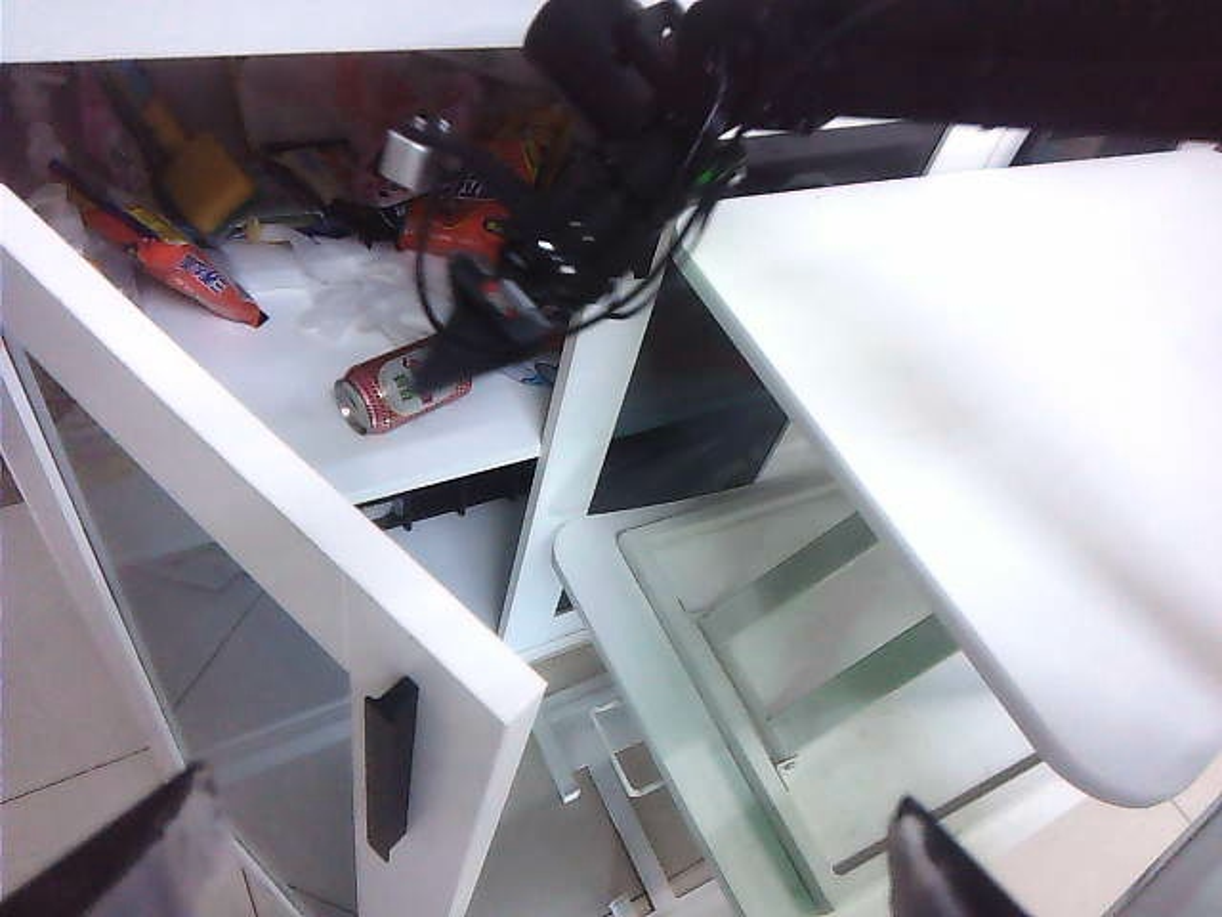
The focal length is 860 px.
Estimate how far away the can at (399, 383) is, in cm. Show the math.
Physical size: about 6.2 cm
Edges: (386, 353), (415, 418)
Apparent size = sqrt((415 - 386)^2 + (418 - 353)^2) = 71 px
Distance = focal length * physical size / apparent size = 860 * 6.2 / 71 = 75.1 cm
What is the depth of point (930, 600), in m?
0.46
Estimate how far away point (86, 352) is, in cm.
31.7
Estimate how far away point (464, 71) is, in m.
0.96
